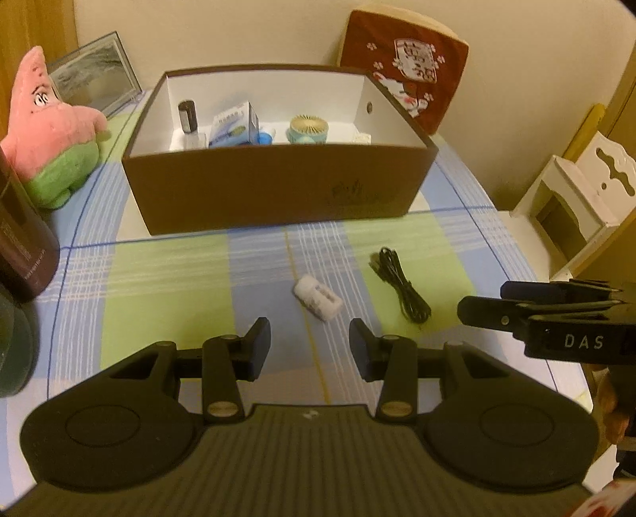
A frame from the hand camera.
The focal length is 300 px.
Question: Distance, the spot at pixel (479,175) to the spot at pixel (369,188), in meters? No need to be exact. Tell me briefly.
Answer: Estimated: 1.03 metres.

Question: Tell me if the spot at pixel (94,305) is farther away than the spot at pixel (178,140).
Answer: Nope

Question: Range to the spot at pixel (479,175), in meters? No need to be exact. Answer in a sentence.
Answer: The camera is 1.10 metres from the spot at pixel (479,175).

Question: distance from camera to the spot at pixel (545,164), in meters? No need to be exact. Tell me briefly.
Answer: 1.12 metres or so.

Question: Can you tell how far the spot at pixel (369,188) is from the camera, in meters? No need to be exact. Tell me briefly.
Answer: 0.34 metres, roughly.

